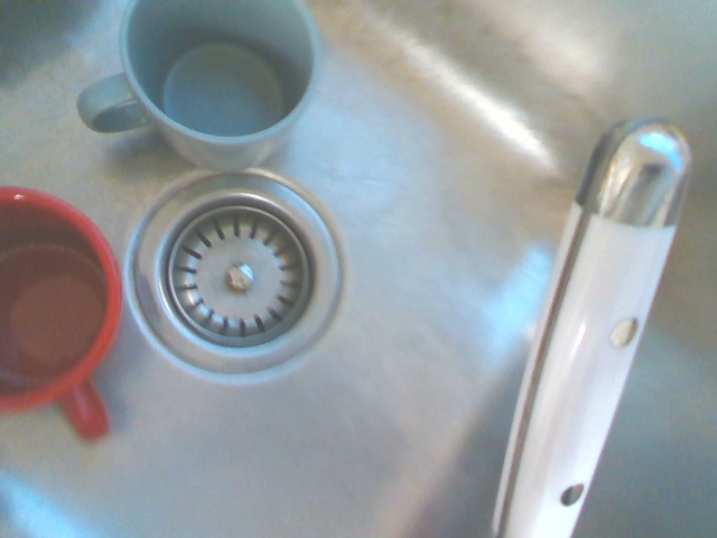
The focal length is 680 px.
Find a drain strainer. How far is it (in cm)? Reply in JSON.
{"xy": [238, 268], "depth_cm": 39.5}
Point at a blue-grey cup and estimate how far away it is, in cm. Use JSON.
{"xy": [220, 73], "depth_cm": 38.5}
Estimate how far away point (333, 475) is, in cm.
37.7
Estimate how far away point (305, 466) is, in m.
0.376
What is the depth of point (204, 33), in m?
0.373
